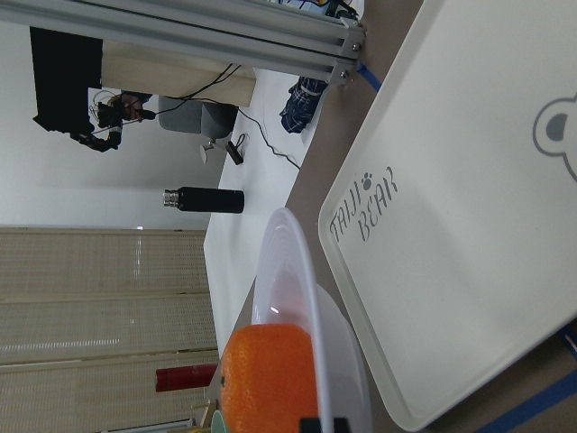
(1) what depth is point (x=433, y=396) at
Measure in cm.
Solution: 34.8cm
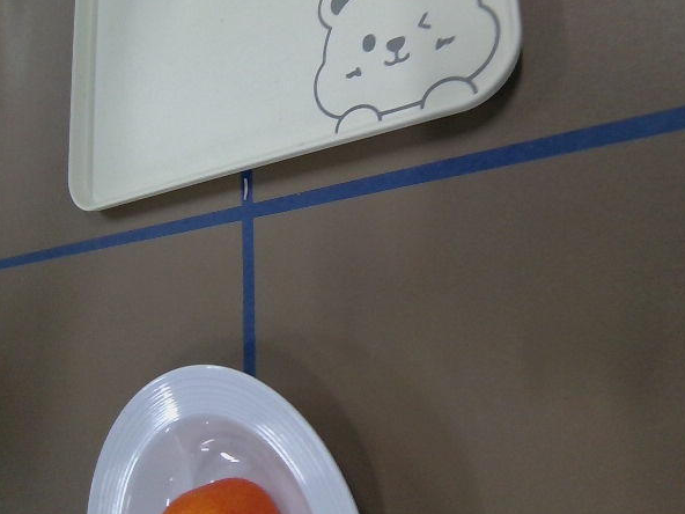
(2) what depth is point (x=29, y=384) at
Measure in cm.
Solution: 48.7cm
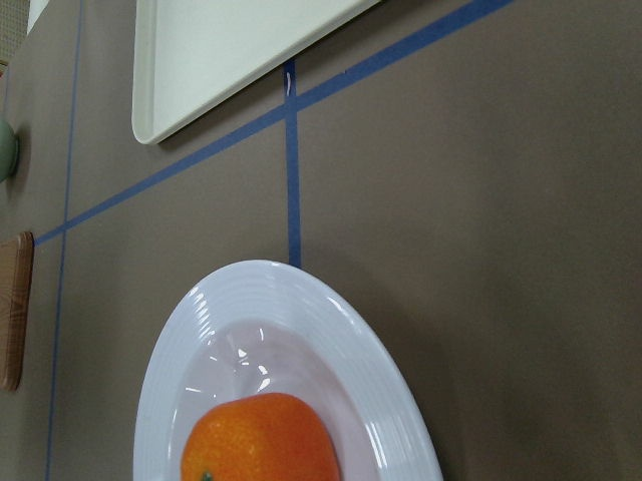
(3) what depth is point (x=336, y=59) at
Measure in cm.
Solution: 26.0cm
